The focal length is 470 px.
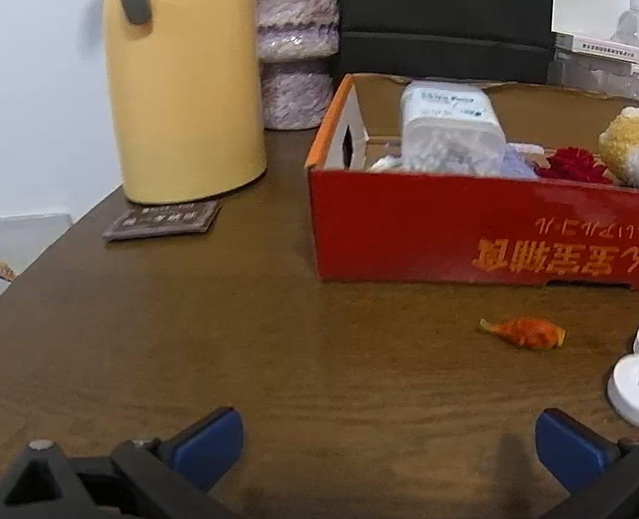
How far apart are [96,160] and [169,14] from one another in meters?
0.544

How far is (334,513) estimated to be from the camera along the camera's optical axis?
0.141 metres

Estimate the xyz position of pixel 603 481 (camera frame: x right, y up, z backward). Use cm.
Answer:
(5.2, -4.1, -6.8)

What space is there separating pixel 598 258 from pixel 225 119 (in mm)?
299

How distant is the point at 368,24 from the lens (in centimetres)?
51.1

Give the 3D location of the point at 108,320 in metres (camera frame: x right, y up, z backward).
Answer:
(-0.123, -0.033, -0.250)

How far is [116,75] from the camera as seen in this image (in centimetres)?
34.3

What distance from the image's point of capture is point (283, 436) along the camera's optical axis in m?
0.173

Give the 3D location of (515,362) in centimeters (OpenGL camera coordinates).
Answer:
(8.9, -4.7, -19.6)

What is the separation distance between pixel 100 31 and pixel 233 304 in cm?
66.2

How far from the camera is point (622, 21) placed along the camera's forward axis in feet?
1.685

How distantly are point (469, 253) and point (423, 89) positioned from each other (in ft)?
0.441

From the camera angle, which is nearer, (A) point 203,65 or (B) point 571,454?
(B) point 571,454

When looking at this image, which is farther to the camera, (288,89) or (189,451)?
(288,89)

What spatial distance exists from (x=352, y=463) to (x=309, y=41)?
1.623 feet

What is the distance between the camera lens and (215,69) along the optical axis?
13.83 inches

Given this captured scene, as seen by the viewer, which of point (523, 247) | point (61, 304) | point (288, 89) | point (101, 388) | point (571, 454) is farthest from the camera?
point (288, 89)

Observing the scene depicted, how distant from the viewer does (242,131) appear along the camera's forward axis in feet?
1.287

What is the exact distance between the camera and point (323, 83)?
568 mm

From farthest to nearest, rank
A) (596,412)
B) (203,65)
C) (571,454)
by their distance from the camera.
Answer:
(203,65) → (596,412) → (571,454)

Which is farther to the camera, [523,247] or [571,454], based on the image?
[523,247]

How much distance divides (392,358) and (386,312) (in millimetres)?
35

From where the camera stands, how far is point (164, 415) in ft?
0.610
